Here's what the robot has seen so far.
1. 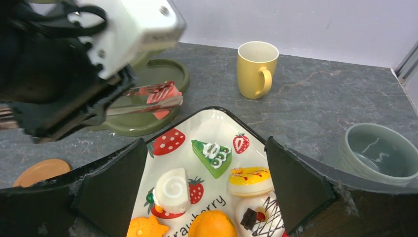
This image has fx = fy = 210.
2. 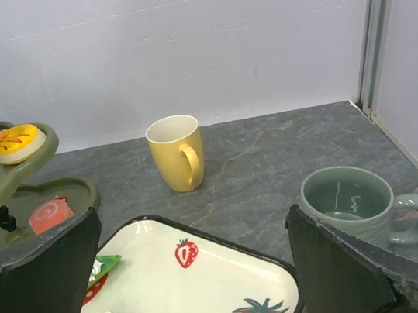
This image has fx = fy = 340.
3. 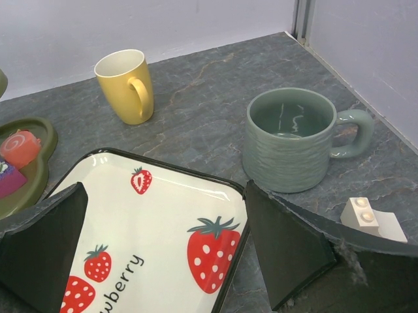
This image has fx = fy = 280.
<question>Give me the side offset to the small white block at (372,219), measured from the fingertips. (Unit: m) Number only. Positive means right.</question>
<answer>+0.185</answer>
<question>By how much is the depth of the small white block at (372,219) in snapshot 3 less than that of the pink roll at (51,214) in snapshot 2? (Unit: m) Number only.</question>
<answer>0.239</answer>
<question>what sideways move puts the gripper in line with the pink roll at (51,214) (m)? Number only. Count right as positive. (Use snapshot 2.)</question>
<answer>-0.210</answer>
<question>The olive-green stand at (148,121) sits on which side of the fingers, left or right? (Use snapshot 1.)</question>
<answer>left</answer>
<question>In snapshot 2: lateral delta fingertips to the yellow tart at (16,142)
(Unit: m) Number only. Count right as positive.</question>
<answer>-0.228</answer>
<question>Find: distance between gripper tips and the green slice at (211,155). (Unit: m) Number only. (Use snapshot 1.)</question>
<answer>0.191</answer>
